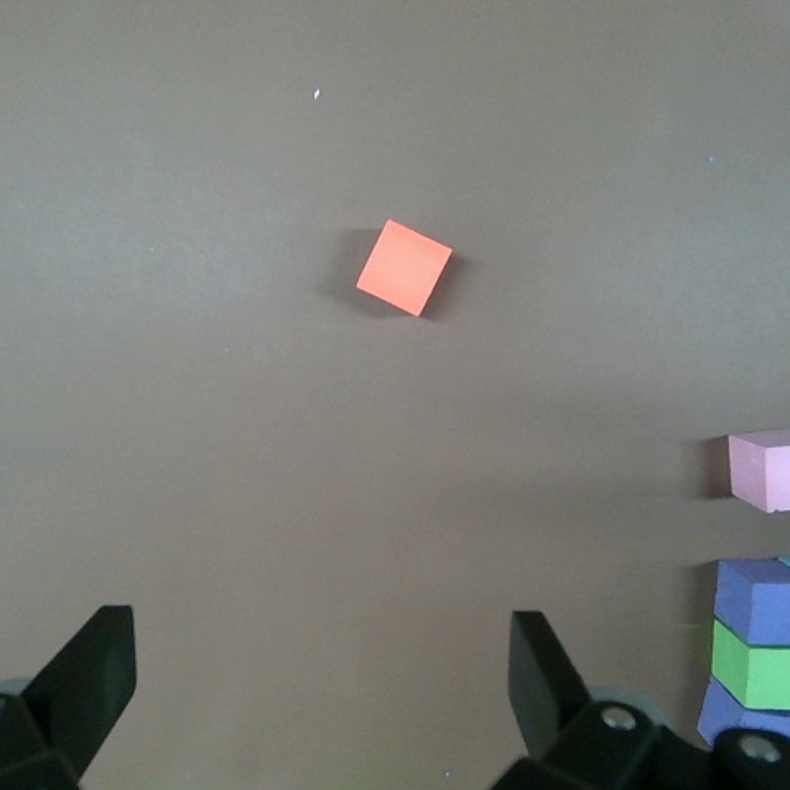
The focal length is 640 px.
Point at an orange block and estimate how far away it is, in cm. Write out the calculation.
Position in the image: (404, 267)
Opposite edges: (387, 302), (420, 234)
Span in the image = √((420 - 387)² + (302 - 234)²) = 76 px
True span ≈ 6.3 cm
Distance = focal length × true span / span in the image = 640 × 6.3 / 76 = 53.1 cm
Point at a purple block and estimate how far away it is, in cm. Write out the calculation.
Position in the image: (766, 601)
Opposite edges: (765, 644), (768, 561)
Span in the image = √((768 - 765)² + (644 - 561)²) = 83 px
True span ≈ 7.8 cm
Distance = focal length × true span / span in the image = 640 × 7.8 / 83 = 60.1 cm
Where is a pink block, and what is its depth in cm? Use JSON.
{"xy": [784, 469], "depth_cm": 55.3}
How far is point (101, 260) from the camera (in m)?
0.60
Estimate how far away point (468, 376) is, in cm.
60.6
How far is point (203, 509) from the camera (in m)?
0.63
